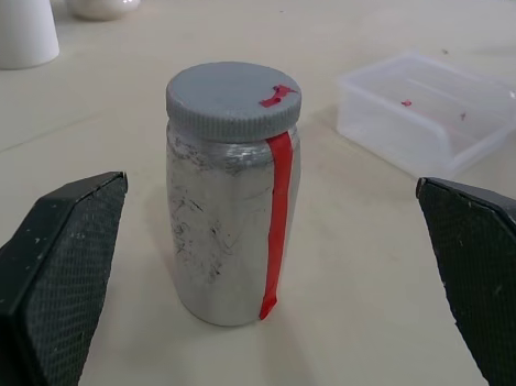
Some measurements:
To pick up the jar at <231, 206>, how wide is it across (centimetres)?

~5.0 centimetres

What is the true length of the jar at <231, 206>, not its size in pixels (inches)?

~4.5 inches

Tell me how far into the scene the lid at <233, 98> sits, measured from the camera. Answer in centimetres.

~14.9 centimetres

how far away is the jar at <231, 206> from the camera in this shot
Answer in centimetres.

~15.5 centimetres

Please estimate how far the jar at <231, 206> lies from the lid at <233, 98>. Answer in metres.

~0.038 metres

